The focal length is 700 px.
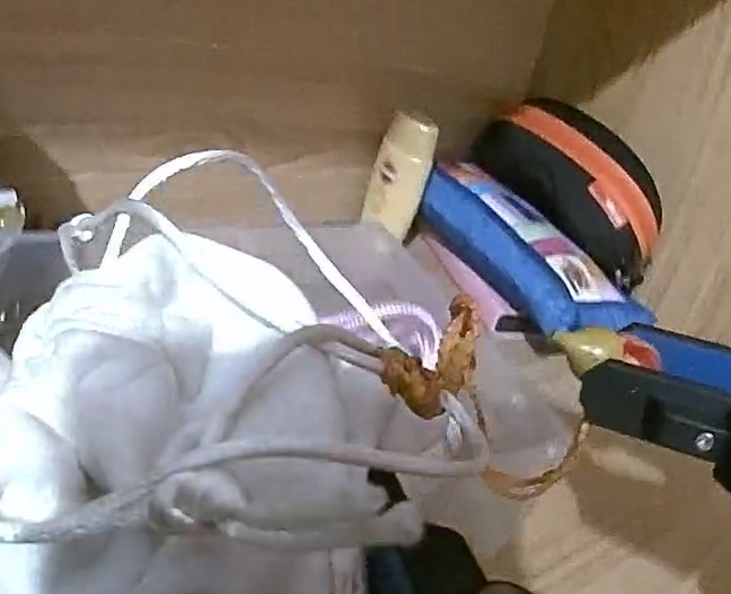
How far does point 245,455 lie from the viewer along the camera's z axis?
83 millimetres

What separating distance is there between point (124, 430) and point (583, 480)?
33.2 centimetres

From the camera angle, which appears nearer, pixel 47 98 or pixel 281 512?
pixel 281 512

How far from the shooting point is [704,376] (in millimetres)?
196

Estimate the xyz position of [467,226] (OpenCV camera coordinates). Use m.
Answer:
(0.070, -0.047, 0.466)

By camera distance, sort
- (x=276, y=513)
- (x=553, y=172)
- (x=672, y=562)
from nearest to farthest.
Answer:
(x=276, y=513)
(x=672, y=562)
(x=553, y=172)

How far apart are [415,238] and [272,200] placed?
0.12 meters

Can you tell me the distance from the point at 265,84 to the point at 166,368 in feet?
1.22

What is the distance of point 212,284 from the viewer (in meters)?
0.10

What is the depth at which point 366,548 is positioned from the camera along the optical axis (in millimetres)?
93

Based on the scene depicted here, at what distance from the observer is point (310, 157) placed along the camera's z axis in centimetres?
48.0

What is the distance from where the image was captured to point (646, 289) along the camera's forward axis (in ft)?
1.62

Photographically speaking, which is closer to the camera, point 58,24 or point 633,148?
point 58,24

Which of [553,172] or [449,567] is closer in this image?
[449,567]

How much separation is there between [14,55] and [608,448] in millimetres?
405

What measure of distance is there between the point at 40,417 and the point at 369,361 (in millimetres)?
53

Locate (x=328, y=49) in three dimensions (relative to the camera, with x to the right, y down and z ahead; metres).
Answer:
(-0.019, -0.162, 0.439)

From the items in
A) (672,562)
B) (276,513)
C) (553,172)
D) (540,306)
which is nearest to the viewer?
(276,513)

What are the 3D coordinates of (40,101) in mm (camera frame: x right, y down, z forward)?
(-178, -111, 346)

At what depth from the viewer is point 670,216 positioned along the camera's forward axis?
1.548 ft

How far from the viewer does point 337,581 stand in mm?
86

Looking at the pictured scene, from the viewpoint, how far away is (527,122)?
1.608 feet

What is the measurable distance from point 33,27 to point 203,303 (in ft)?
1.00
